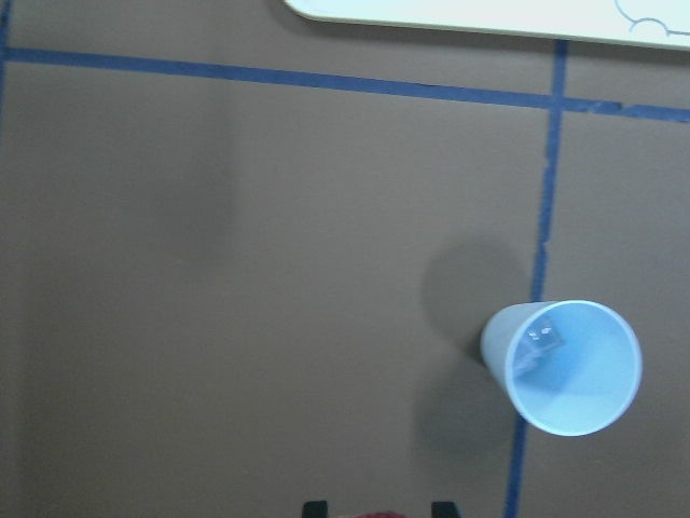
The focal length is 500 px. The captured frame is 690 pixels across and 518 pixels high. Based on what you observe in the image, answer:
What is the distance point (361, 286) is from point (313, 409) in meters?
0.094

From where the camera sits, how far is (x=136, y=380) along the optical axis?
1.155 feet

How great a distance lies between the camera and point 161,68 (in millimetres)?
350

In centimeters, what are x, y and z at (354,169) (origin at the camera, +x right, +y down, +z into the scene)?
(0.6, -6.6, 35.8)

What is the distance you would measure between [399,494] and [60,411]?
0.808 feet

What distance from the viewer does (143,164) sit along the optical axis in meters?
0.351

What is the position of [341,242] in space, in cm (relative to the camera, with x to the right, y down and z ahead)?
(-0.3, -1.4, 35.8)

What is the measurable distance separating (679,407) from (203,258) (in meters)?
0.366

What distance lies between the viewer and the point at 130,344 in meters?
0.352

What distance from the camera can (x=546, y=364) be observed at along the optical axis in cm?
35.3

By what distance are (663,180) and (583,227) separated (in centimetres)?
6.9

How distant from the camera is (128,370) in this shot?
35.2cm

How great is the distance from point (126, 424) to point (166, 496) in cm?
5.9

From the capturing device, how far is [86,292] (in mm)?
350

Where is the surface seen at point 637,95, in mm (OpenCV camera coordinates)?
(214, -122, 366)

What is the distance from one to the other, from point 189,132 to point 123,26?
0.086 meters

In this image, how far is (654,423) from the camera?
369mm

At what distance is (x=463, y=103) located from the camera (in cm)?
36.1
